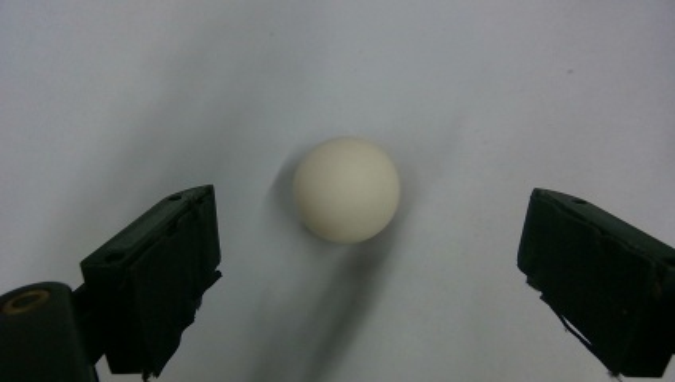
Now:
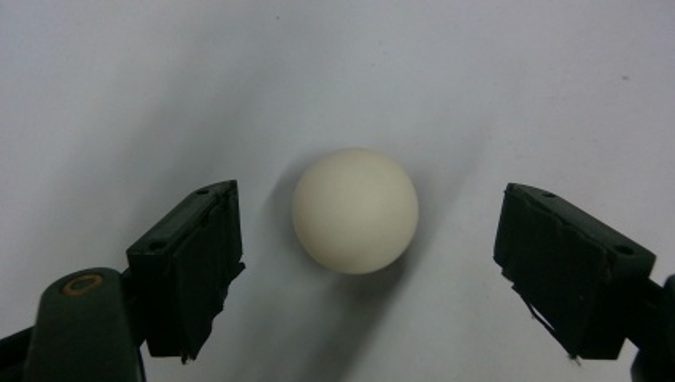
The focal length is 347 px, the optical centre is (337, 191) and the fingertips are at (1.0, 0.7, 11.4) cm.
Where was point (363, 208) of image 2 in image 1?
[352, 195]
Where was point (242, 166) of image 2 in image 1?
[245, 159]
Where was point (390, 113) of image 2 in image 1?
[374, 109]
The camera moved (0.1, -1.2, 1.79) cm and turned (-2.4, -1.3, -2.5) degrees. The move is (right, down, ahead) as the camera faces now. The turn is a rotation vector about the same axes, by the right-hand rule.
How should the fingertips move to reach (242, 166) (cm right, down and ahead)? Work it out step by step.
Same point in image 1: (245, 159)
Lens distortion: small
With the camera's turn undone = (245, 159) rotated by (2.4, 1.3, 2.5) degrees = (255, 141)
Shift in y = 141 - 166 = -25 px
Pixels from centre = 141 - 191 = -50 px
Depth = (focal length * move down - pixels from centre * move ahead) / shift = (347 * (-1.2) - (-50) * 1.79) / (-25) = (-416.4 - (-89.5)) / (-25) = -326.9 / (-25) = 13.1 cm
Right of the camera = (x - centre x) * depth / focal length = (242 - 337) * 13.1 / 347 = -3.6 cm
Down from the camera = (y - centre y) * depth / focal length = (166 - 191) * 13.1 / 347 = -0.9 cm
From the fingertips = (right, down, depth) - fingertips = (-3.6, -0.9, 13.1) - (1.0, 0.7, 11.4) = (-4.6, -1.6, 1.7) cm
Between the fingers? no
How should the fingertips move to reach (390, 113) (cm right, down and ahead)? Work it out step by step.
Same point in image 1: (374, 109)
Lens distortion: small
With the camera's turn undone = (374, 109) rotated by (2.4, 1.3, 2.5) degrees = (386, 95)
Shift in y = 95 - 113 = -18 px
Pixels from centre = 95 - 191 = -96 px
Depth = (focal length * move down - pixels from centre * move ahead) / shift = (347 * (-1.2) - (-96) * 1.79) / (-18) = (-416.4 - (-171.84)) / (-18) = -244.56 / (-18) = 13.6 cm
Right of the camera = (x - centre x) * depth / focal length = (390 - 337) * 13.6 / 347 = 2.1 cm
Down from the camera = (y - centre y) * depth / focal length = (113 - 191) * 13.6 / 347 = -3.1 cm
From the fingertips = (right, down, depth) - fingertips = (2.1, -3.1, 13.6) - (1.0, 0.7, 11.4) = (1.1, -3.8, 2.2) cm
Between the fingers? no
